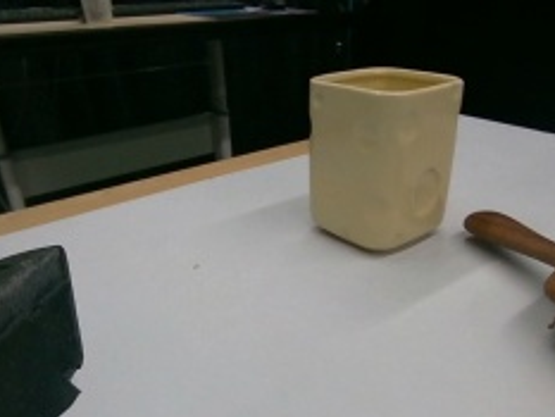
Operator: What distance is the cup at (384, 110) from the camera at? Roughly is fine.
Robot: About 307 millimeters.
Operator: Please work out how wide the cup at (384, 110) is. Roughly is fine.
Robot: About 96 millimeters.
